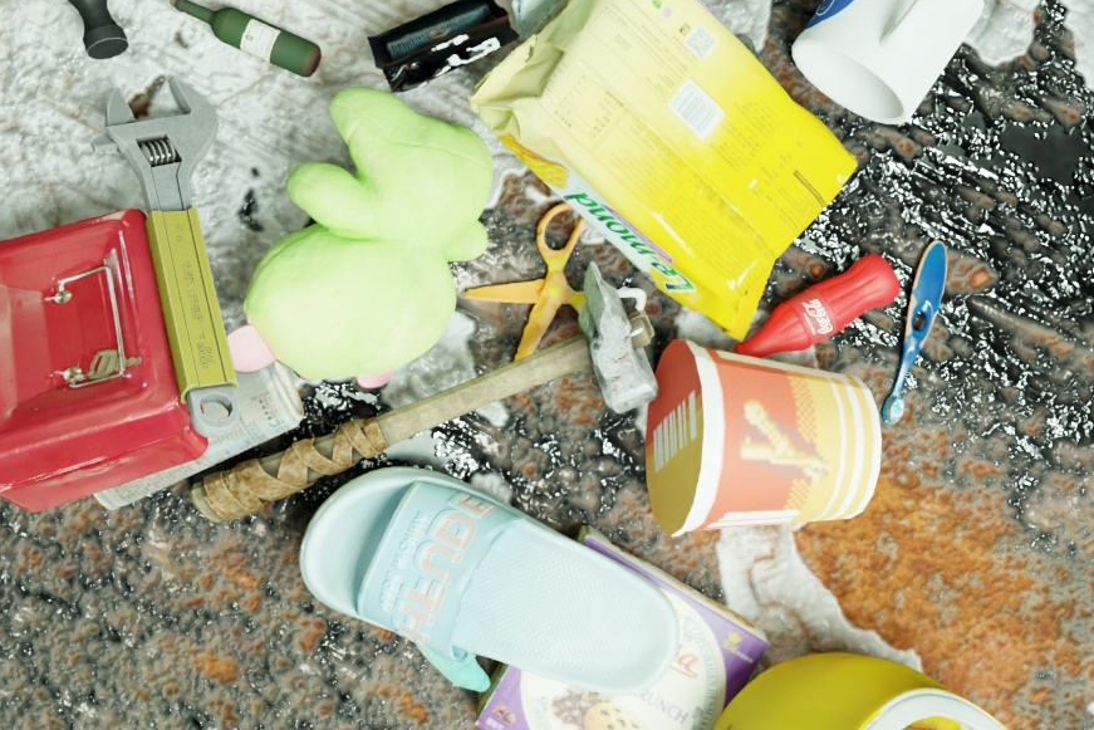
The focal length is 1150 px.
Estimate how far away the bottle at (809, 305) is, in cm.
79.1
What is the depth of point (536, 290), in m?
0.79
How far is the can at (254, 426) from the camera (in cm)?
75.4
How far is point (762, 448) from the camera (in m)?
0.69
